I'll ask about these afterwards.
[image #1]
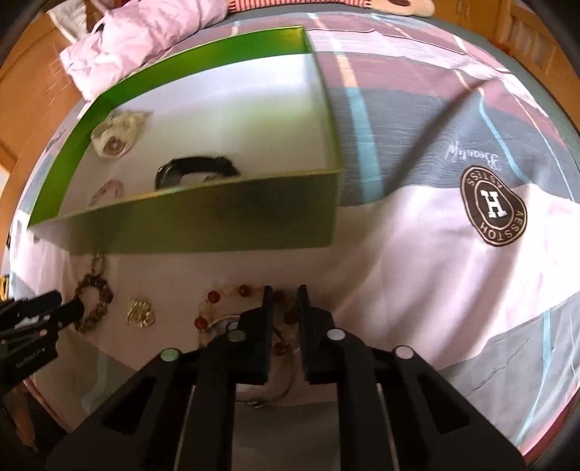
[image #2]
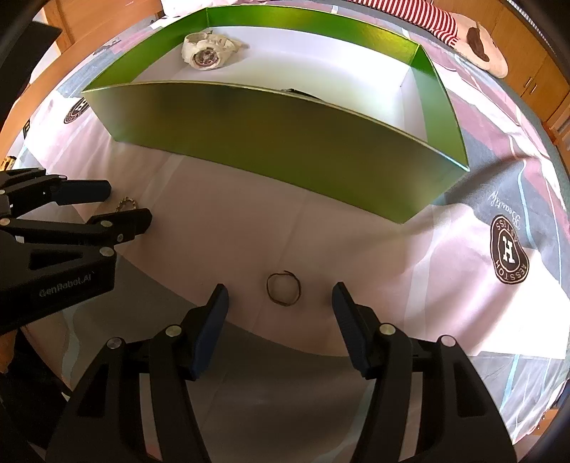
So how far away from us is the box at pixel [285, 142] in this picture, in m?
0.111m
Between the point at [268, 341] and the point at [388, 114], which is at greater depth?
The point at [388, 114]
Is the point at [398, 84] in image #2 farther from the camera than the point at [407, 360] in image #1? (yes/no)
Yes
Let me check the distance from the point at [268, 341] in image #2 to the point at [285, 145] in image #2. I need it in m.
0.111m
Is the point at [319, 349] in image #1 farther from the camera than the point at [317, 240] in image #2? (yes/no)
No
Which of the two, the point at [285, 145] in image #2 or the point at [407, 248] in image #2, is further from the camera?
The point at [407, 248] in image #2
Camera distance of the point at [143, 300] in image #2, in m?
0.119m
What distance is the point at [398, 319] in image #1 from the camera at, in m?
0.116m
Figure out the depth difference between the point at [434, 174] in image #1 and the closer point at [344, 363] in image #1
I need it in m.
0.078m
